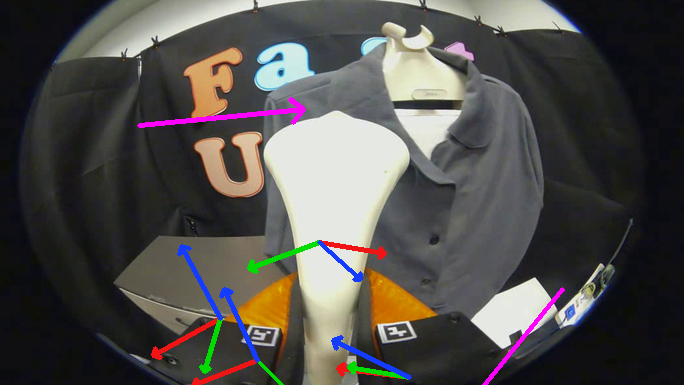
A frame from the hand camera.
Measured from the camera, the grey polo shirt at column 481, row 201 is 256mm away.
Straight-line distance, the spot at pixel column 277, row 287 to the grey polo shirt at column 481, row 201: 284mm.
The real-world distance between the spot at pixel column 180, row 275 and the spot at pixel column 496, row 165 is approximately 760mm.
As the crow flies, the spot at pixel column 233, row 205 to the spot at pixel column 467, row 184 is 1037mm.
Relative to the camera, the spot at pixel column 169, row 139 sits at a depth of 759mm.
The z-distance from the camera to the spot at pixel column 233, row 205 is 982mm.
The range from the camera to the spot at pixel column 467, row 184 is 249mm.
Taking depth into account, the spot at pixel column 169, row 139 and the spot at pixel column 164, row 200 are 391mm apart.
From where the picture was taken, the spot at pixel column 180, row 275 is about 408mm away.
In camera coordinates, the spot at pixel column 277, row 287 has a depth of 112mm.
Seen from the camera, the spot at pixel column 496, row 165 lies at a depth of 246mm.
